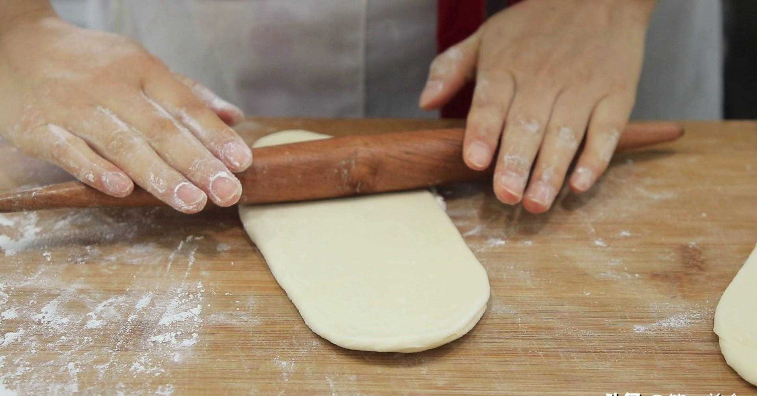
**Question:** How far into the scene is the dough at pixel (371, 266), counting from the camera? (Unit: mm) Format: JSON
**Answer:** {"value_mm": 403}

